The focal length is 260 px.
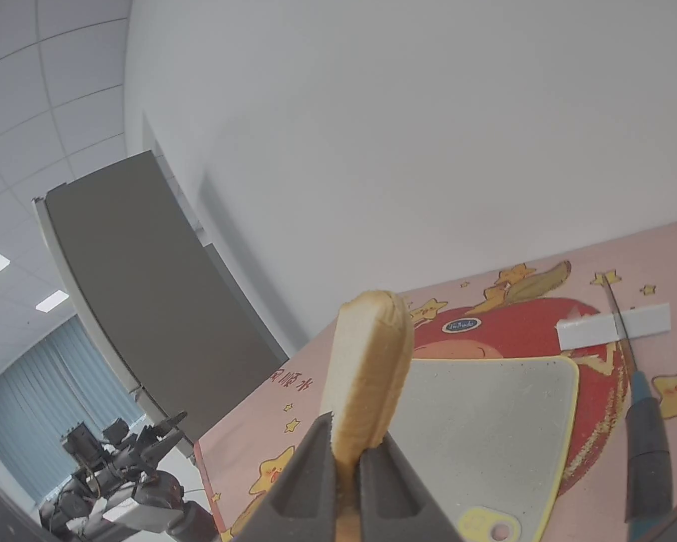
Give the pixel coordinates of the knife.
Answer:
(647,429)

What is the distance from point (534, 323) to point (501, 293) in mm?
110

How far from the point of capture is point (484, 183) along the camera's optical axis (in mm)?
398

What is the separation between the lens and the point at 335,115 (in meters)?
0.529

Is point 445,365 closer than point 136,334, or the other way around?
point 445,365

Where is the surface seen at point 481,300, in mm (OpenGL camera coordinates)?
(234, -48, -390)

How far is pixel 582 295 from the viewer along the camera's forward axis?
0.802ft

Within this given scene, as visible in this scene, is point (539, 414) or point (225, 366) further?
point (225, 366)

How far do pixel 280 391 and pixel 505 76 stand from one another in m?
0.698

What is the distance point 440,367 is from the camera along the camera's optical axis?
30.4 centimetres

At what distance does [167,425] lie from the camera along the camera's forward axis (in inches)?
14.81

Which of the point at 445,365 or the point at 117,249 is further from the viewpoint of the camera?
the point at 117,249

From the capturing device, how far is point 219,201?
112.7cm

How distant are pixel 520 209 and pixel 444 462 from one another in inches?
15.60

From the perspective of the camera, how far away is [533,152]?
32.0 centimetres

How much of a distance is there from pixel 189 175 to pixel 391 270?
1218mm

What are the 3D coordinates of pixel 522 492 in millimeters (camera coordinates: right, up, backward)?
(125, -151, -116)

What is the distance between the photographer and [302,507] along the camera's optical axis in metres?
0.047
